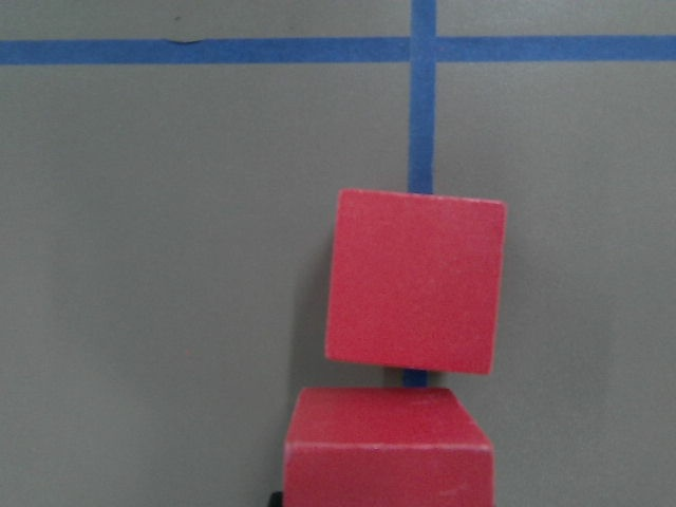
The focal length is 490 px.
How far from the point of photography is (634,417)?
0.618 feet

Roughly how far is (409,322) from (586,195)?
3.85 inches

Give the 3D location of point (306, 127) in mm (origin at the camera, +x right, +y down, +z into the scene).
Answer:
(-13, -50, 196)

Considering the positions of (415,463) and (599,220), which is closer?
(415,463)

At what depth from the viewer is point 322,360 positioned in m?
0.20

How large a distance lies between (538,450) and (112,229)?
192mm

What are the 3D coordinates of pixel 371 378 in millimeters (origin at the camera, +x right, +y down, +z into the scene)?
(13, 51, 194)

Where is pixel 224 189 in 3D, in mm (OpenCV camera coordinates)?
(-46, -25, 198)

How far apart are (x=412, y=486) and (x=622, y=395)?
0.11 metres

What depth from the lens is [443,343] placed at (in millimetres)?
144

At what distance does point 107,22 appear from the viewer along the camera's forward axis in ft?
0.66

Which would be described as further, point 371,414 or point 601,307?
point 601,307

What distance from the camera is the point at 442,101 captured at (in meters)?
0.19

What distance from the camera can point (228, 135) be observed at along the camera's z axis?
198 millimetres

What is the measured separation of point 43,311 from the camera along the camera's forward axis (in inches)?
7.96

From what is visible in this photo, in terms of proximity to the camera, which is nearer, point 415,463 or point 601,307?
point 415,463

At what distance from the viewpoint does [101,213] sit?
20.1 cm

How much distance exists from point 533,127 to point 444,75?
4.1cm

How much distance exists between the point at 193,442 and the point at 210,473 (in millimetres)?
15

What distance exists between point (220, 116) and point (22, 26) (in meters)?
0.09

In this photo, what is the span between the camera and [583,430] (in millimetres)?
190
